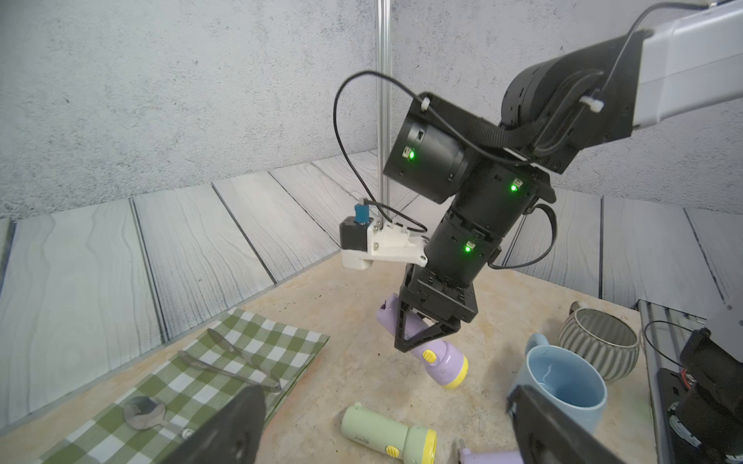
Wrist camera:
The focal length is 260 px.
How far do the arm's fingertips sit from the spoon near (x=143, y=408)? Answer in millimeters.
Approx. 435 mm.
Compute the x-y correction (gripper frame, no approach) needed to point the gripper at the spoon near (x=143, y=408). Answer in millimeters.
320 mm to the left, 250 mm down.
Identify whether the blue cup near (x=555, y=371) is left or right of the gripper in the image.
Right.
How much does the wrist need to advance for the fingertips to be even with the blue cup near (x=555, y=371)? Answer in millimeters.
Approx. 191 mm.
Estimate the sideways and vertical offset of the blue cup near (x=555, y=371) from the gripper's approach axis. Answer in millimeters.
249 mm to the right, 227 mm down.
